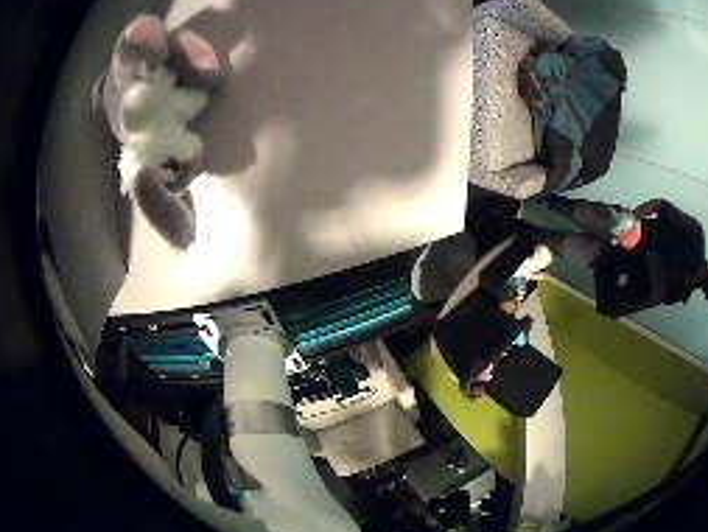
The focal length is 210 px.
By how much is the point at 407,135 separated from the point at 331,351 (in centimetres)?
40.3

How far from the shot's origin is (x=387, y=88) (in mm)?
168

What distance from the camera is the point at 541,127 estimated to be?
550 mm

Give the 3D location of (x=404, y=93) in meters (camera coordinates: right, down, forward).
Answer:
(0.045, -0.185, 0.174)

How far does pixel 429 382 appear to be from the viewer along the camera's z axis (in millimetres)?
1793

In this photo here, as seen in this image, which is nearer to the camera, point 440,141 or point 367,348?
point 440,141

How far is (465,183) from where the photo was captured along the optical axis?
0.26 meters

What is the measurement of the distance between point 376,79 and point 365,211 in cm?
14.8

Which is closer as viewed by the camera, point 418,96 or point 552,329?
point 418,96

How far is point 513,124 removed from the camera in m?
0.54

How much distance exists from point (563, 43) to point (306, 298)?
139.4 centimetres

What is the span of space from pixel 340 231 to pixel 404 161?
0.371 ft

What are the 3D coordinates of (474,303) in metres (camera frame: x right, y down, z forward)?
(0.543, 0.206, 0.898)

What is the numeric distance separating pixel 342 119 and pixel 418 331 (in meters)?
1.92

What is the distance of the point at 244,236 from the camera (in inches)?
8.72

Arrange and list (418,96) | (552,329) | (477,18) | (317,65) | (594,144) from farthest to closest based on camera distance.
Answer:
(552,329) > (594,144) > (477,18) > (418,96) > (317,65)

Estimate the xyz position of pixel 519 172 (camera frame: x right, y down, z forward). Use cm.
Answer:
(66.3, -35.5, 61.8)

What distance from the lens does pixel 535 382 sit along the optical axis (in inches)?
26.97

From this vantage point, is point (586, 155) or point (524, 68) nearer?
point (524, 68)

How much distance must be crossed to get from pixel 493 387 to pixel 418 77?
117.9 cm

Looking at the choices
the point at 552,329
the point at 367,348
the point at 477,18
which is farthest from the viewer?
the point at 552,329

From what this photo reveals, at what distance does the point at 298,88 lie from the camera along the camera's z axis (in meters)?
0.15

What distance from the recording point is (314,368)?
0.58m
